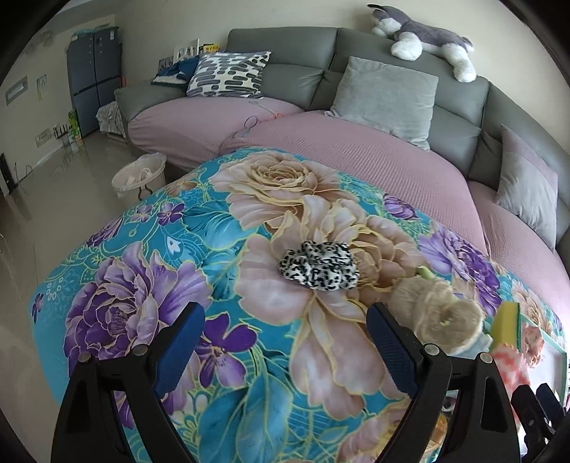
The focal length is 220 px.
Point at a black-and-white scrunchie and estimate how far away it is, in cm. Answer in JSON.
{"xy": [319, 269], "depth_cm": 21.6}
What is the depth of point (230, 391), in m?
0.154
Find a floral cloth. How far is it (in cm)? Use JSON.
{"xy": [150, 228], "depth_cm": 25.9}
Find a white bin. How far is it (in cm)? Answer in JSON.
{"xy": [139, 175], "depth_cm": 71.4}
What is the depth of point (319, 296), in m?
0.227
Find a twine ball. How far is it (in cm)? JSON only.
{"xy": [438, 317], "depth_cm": 16.6}
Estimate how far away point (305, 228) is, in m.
0.284
